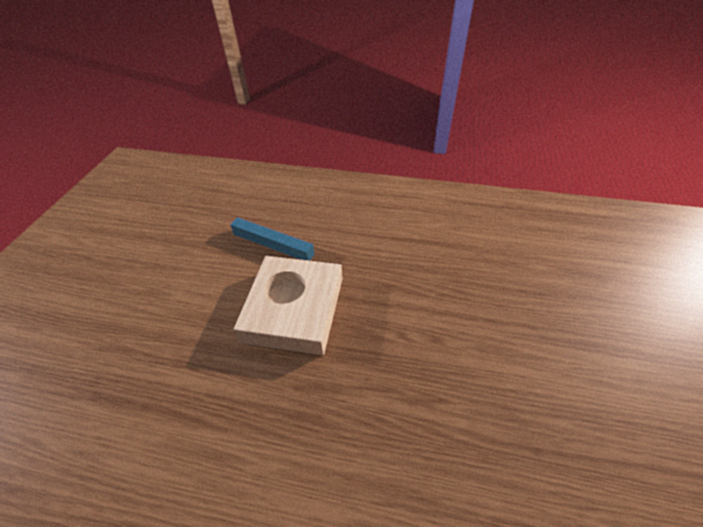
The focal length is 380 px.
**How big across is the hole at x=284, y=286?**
34 millimetres

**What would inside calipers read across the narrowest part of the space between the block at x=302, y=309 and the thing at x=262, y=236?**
15 millimetres

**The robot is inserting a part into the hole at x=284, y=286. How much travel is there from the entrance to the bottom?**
14 millimetres

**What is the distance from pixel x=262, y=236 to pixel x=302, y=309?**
102 millimetres

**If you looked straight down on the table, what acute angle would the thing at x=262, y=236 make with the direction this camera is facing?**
62°

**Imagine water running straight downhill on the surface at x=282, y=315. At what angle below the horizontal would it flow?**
0°

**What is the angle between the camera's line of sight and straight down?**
41°

